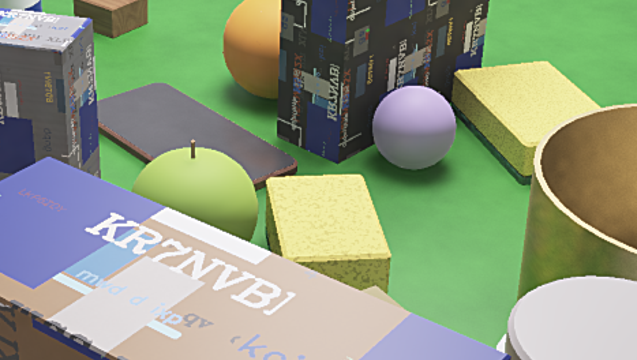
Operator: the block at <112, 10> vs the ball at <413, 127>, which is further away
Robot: The block.
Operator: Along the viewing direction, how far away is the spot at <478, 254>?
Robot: 71.0 centimetres.
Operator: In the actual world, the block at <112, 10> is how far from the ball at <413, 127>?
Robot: 30.0 centimetres.
